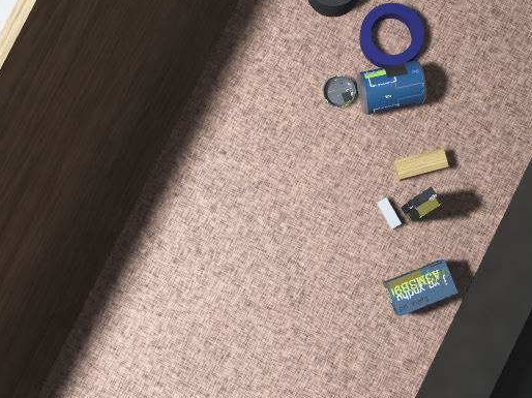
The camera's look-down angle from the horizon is 82°.
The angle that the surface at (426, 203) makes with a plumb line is 90°.
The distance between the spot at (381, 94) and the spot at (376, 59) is 90 millimeters.
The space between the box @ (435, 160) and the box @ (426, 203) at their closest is 35 millimeters.
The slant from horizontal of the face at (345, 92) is 3°.
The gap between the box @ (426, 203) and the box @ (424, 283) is 80 millimeters.
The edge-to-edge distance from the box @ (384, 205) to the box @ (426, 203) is 15 millimeters.
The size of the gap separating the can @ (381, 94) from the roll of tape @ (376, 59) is 7 millimeters.
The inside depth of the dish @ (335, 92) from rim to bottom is 11 millimeters.
